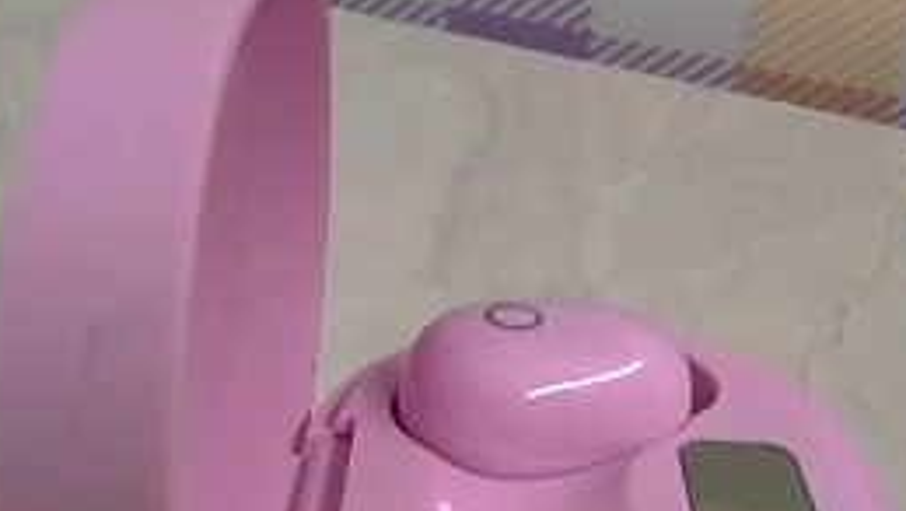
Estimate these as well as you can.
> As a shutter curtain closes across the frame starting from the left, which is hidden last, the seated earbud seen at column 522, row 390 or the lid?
the seated earbud
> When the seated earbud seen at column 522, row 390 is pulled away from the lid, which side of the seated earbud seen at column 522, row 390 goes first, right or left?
right
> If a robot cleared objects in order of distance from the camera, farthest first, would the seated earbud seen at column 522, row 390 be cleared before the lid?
yes
